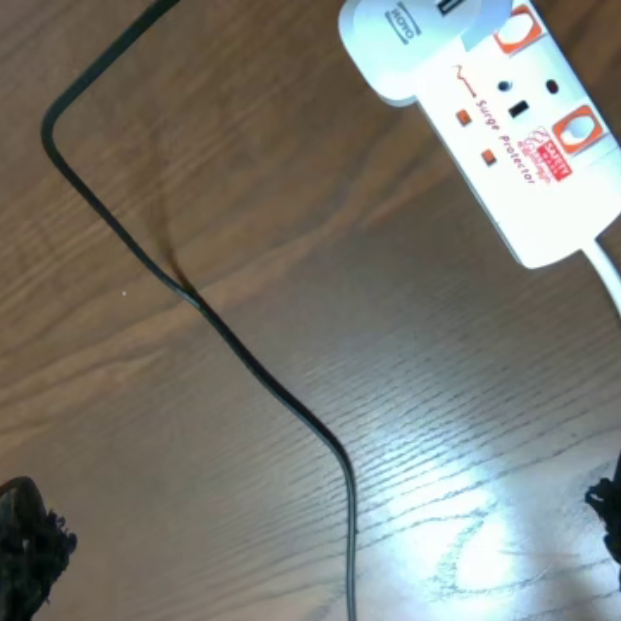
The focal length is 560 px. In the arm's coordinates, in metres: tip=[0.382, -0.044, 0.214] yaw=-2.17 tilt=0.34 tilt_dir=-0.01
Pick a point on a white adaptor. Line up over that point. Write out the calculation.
White adaptor: at (506, 69)
Where the gripper would land: (391, 315)
Gap right in the image ≈ 0.052 m
Gap up in the image ≈ 0.121 m
Image right, in the arm's axes = (cos(yaw), sin(yaw)) = (cos(-2.17), sin(-2.17)) = (-0.564, -0.826)
Image up, in the arm's axes = (-sin(yaw), cos(yaw)) = (0.826, -0.564)
Move = gap right * image right + gap up * image up = 0.052 * (-0.564, -0.826) + 0.121 * (0.826, -0.564) = (0.071, -0.111) m
Goal = tip + move = (0.382, -0.044) + (0.071, -0.111) = (0.453, -0.155) m
Length of the move = sqrt(0.071^2 + (-0.111)^2) = 0.132 m
Lined up before the move (within 0.02 m)? 0.132 >= 0.02, so no
